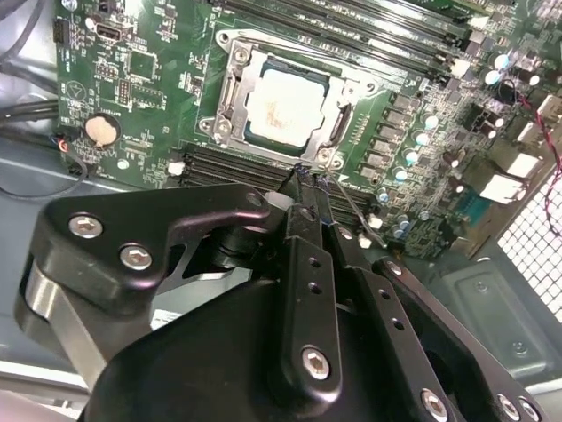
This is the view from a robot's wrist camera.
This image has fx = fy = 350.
Out of pixel (307,206) and the green motherboard @ (148,86), the one further from the camera is the green motherboard @ (148,86).
Out of pixel (326,354) and the cpu cover @ (250,65), the one further from the camera is the cpu cover @ (250,65).
Out of pixel (534,284) and pixel (77,159), the one further from the camera is pixel (77,159).
Out of pixel (326,336) and pixel (290,83), the one further from the camera is pixel (290,83).
